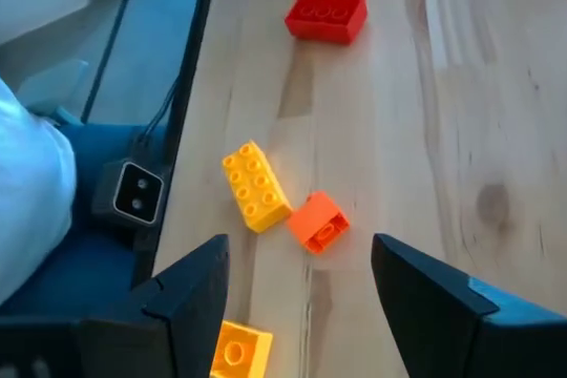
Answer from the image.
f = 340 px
Query: which way from the small orange block seen at 318,224 are the jaws in the image, right or left?
Result: left
Query: Moving left or right — which one takes the gripper toward the red block seen at 322,20?
Result: right
Query: Which direction in the image, down or up, should the red block seen at 322,20 be moved toward the small orange block seen at 318,224?
Result: down
